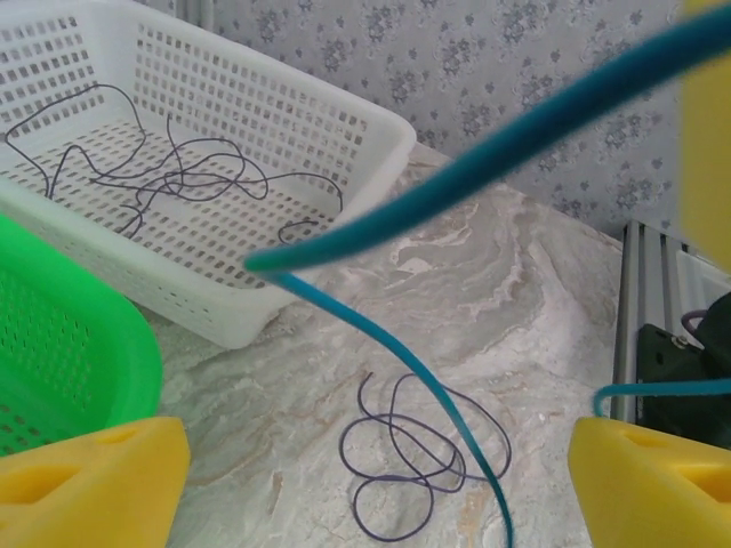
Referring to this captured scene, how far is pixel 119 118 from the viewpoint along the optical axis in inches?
18.08

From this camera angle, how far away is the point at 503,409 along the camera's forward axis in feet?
1.119

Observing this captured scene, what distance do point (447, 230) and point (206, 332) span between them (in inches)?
11.03

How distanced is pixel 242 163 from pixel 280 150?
1.67 inches

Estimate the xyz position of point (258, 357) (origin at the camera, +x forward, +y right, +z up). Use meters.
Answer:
(0.319, -0.080, -0.059)

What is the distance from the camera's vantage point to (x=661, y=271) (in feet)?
1.752

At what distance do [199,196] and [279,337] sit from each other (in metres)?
0.165

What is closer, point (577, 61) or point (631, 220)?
point (577, 61)

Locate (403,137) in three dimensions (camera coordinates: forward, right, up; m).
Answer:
(0.375, 0.027, 0.115)

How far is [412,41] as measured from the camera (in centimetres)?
60.1

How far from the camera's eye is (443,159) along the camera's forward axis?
587 millimetres

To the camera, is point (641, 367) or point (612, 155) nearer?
point (641, 367)

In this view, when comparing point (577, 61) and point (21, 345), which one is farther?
point (577, 61)

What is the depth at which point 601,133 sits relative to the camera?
0.565 meters

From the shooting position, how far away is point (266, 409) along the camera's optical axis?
0.294 m

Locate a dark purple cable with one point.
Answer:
(417, 458)

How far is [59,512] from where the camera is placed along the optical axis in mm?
59

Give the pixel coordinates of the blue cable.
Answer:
(457, 171)

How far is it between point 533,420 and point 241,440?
215mm
